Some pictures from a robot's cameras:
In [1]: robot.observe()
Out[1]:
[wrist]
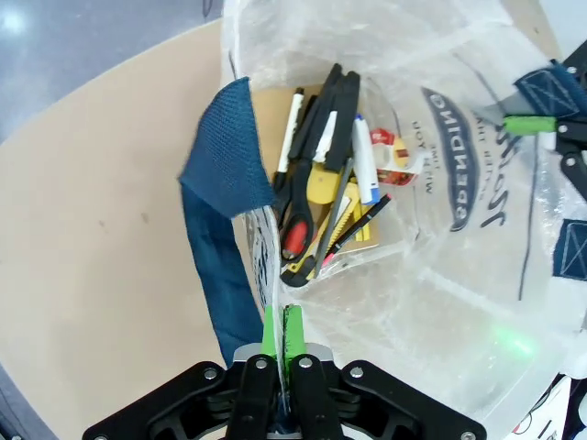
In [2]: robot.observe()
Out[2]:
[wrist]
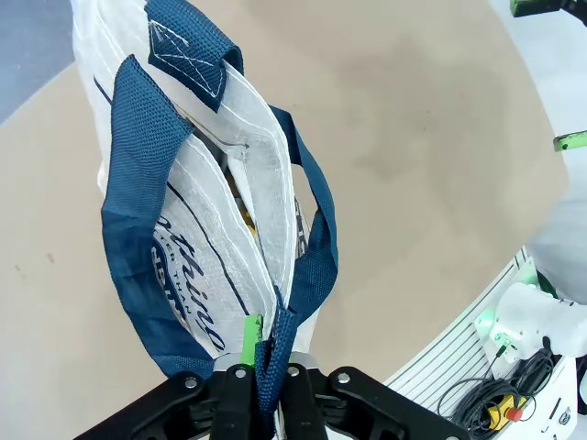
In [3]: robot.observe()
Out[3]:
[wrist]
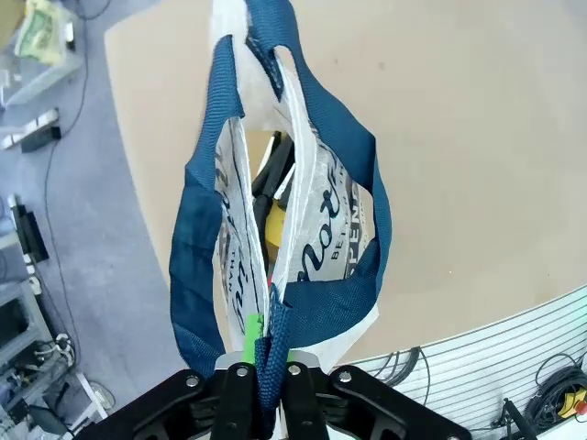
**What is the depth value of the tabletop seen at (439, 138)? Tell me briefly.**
It's 38.0 centimeters away.

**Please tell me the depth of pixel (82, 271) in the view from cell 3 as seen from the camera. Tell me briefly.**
About 146.3 centimeters.

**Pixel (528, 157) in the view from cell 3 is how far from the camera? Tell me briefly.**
Somewhere near 36.6 centimeters.

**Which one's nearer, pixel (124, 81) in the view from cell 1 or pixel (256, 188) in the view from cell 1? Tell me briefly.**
Pixel (256, 188) in the view from cell 1.

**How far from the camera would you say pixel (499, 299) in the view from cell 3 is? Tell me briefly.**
43.6 centimeters.

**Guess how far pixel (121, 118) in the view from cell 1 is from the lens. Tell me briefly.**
34.2 centimeters from the camera.

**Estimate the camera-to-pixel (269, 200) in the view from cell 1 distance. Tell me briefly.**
Its depth is about 12.3 centimeters.

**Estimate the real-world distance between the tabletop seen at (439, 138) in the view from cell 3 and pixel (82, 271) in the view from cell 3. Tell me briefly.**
About 172.8 centimeters, straight-line.

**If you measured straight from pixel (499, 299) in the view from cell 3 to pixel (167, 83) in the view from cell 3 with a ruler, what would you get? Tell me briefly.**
They're about 57.6 centimeters apart.

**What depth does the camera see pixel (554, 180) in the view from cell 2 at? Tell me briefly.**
About 45.5 centimeters from the camera.

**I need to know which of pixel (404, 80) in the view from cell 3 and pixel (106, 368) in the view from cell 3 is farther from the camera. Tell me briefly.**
Pixel (106, 368) in the view from cell 3 is further.

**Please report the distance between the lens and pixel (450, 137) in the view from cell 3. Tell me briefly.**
37.7 centimeters or so.

